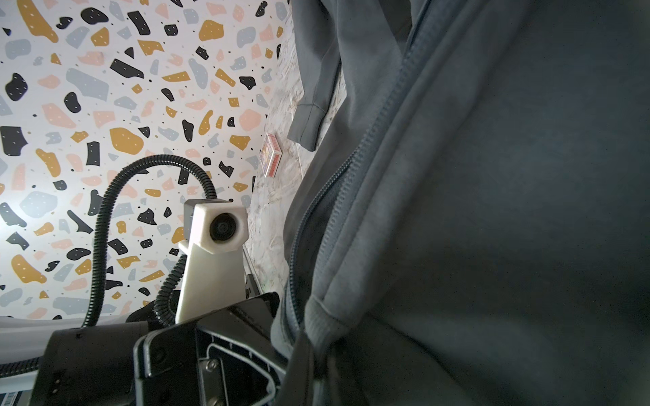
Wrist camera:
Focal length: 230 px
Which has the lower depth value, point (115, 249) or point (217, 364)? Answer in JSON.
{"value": "point (217, 364)"}
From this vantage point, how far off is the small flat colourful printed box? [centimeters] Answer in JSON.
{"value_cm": 45.3}
